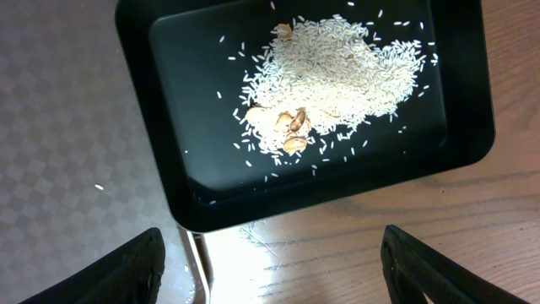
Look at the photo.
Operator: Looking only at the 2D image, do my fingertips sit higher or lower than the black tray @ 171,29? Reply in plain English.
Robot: In the 2D image, the fingertips appear lower than the black tray @ 171,29.
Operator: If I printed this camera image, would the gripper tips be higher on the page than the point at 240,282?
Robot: Yes.
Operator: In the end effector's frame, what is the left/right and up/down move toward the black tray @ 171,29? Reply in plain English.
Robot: I'd say 0.082 metres left and 0.068 metres up.
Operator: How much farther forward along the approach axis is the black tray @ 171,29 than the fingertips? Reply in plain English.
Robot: The black tray @ 171,29: 0.178 metres.
